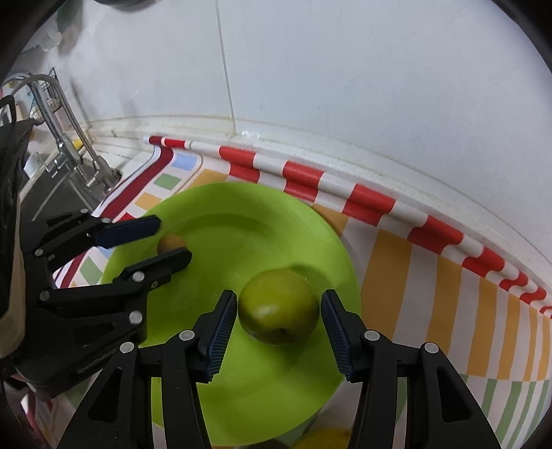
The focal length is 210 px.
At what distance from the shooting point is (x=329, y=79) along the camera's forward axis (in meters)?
0.12

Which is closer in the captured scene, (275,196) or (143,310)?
(143,310)

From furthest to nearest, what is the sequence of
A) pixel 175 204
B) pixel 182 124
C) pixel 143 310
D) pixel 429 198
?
1. pixel 182 124
2. pixel 175 204
3. pixel 429 198
4. pixel 143 310

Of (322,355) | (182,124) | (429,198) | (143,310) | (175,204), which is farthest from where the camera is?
(182,124)

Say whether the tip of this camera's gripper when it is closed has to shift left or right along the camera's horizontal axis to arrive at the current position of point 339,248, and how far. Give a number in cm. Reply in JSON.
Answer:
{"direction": "right", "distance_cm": 4.4}

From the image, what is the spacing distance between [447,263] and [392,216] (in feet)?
0.28

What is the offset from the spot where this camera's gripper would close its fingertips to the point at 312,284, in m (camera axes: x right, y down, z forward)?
(0.023, -0.002, 0.023)

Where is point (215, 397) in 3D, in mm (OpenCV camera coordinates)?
(-44, 110, 111)

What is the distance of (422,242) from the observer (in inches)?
6.84

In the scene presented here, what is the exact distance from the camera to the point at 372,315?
147mm

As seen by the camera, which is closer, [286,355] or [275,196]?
[286,355]

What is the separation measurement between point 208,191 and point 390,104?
176 millimetres

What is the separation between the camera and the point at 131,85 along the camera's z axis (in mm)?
191

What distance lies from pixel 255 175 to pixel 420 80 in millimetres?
181

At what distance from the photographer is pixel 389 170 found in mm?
162

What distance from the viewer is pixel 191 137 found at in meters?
0.22

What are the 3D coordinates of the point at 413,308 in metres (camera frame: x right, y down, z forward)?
(0.113, 0.060, 0.147)

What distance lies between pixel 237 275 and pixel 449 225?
7.51 inches

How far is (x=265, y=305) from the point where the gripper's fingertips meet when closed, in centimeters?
2.9

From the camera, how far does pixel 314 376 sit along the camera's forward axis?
0.11m

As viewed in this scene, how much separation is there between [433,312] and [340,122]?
182 millimetres

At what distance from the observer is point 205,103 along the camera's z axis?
188 mm

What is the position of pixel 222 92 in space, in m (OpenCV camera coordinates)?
(-0.057, -0.144, 0.169)

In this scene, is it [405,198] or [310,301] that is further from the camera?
[405,198]

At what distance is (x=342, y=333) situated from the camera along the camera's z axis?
0.244 feet

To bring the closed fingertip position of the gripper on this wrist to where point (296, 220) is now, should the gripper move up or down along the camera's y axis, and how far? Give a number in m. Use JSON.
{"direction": "up", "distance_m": 0.050}

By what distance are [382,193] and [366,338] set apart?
0.14m
